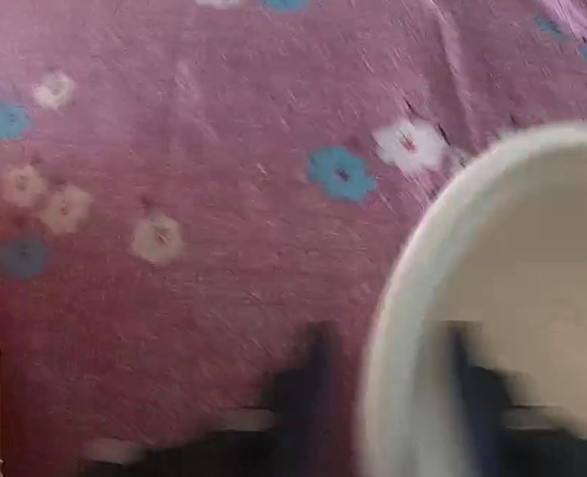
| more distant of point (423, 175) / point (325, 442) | Point (423, 175) |
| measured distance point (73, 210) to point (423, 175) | 131 mm |
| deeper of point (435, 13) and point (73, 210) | Point (435, 13) |
